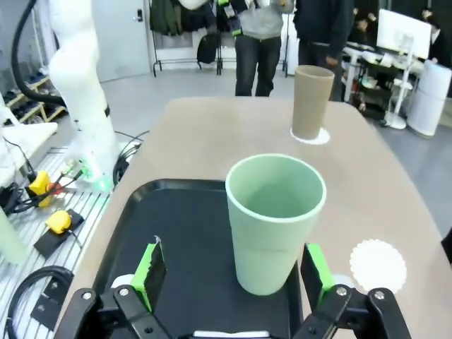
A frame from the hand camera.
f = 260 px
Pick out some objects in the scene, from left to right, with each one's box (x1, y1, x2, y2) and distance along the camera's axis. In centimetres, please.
- black tray: [94, 179, 302, 338]; 30.1 cm
- dark green jacket: [150, 0, 179, 35]; 309.6 cm
- clothes rack: [151, 30, 202, 77]; 374.3 cm
- black backpack: [197, 32, 219, 64]; 336.0 cm
- clothes rack: [216, 30, 223, 76]; 360.2 cm
- light green cup: [226, 154, 326, 295]; 27.5 cm
- white scalloped coaster: [290, 128, 331, 145]; 57.8 cm
- brown cup: [292, 66, 335, 140]; 47.5 cm
- white scalloped coaster: [350, 239, 407, 294]; 31.8 cm
- white computer monitor: [376, 9, 432, 59]; 194.8 cm
- white cylindrical air purifier: [407, 60, 452, 137]; 203.3 cm

